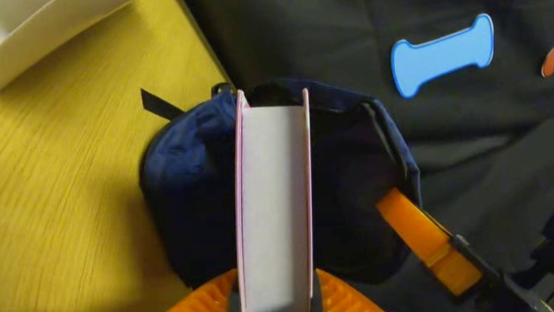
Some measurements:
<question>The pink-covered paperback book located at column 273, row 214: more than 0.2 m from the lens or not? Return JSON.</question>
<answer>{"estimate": false}</answer>
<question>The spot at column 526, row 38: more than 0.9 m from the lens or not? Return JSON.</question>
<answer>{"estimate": false}</answer>
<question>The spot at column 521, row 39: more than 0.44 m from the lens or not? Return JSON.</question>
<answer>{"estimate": true}</answer>
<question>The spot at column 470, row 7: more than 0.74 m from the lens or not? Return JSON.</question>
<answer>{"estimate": false}</answer>
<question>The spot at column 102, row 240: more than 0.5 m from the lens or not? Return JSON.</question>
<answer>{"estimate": false}</answer>
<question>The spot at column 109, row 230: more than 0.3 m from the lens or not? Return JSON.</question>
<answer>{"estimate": false}</answer>
